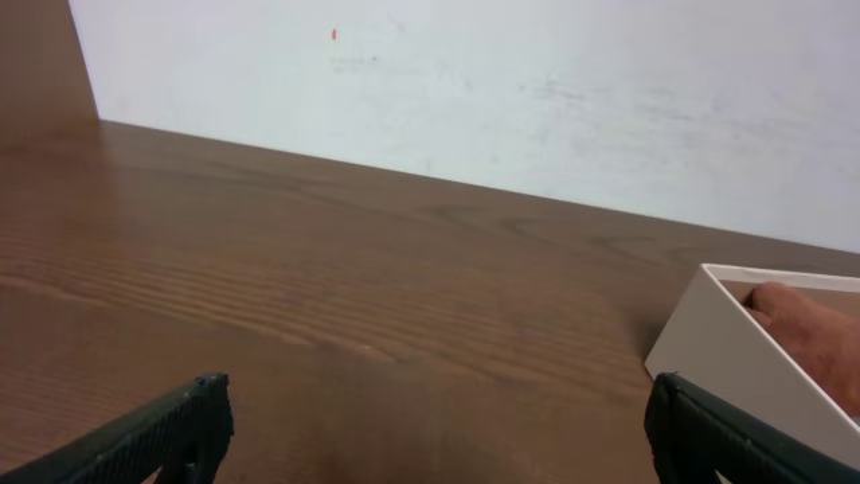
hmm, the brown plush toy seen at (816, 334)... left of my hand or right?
right
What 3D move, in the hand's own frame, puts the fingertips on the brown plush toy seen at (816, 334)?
right 0.239 metres, then down 0.097 metres, then forward 0.146 metres
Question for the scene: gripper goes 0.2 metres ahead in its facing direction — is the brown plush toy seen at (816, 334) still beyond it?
no
